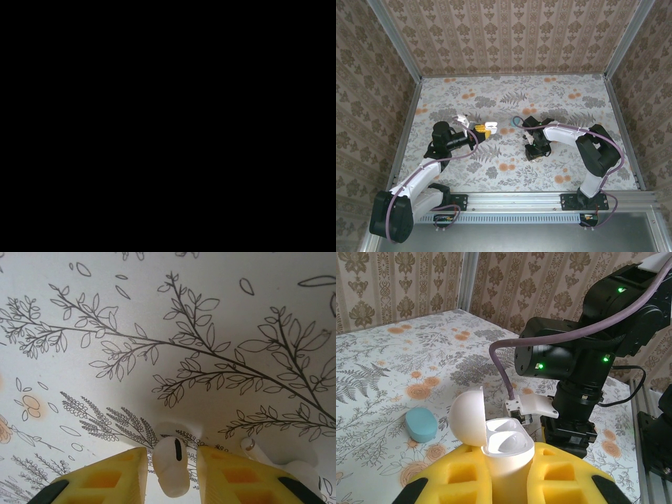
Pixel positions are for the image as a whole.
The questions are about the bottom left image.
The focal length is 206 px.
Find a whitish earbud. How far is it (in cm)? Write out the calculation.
Pixel: (172, 468)
Edge pixels: (154, 469), (187, 465)
Size in pixels = sqrt((187 - 154)**2 + (469 - 465)**2) = 33 px
Physical size ~ 1.5 cm
Depth = focal length * physical size / size in pixels = 206 * 1.5 / 33 = 9.4 cm
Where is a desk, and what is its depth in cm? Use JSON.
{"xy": [157, 315], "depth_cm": 6.7}
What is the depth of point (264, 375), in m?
0.069
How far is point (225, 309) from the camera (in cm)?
6.2
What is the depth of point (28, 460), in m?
0.125
